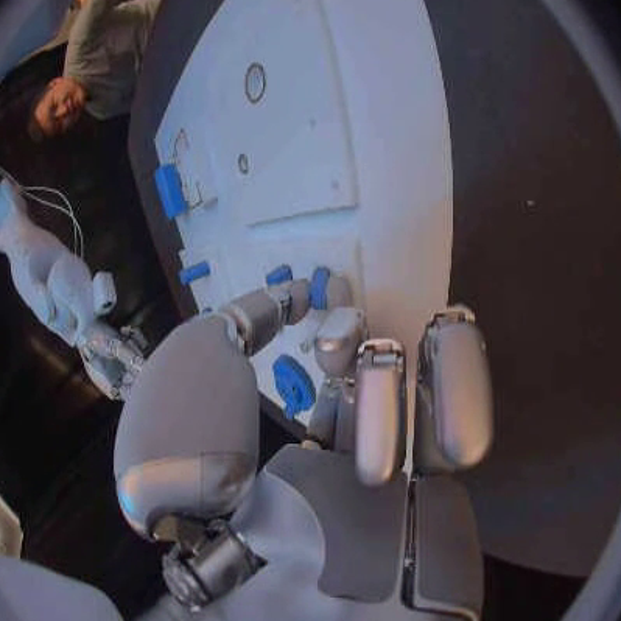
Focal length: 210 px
**How far off is pixel (217, 176) from the small peg at (321, 285) in centimetres? A rough figure will do.**
14

**which is nearer, pixel (157, 145) or the small peg at (321, 285)**
small peg at (321, 285)

**distance pixel (304, 187) and pixel (374, 100)
Use centimetres. A rough figure will do.**
6

**For this image, determine the depth of pixel (304, 187). Use centimetres. A rough figure will do.**
12

**More than 5 cm between the camera and pixel (374, 100)?**
Yep

**If I'm looking through this camera, how far away is pixel (279, 217) in centimetres? A rough figure will do.**
15

**Need the closer of pixel (217, 176) and pixel (333, 298) to the camera.**
pixel (333, 298)

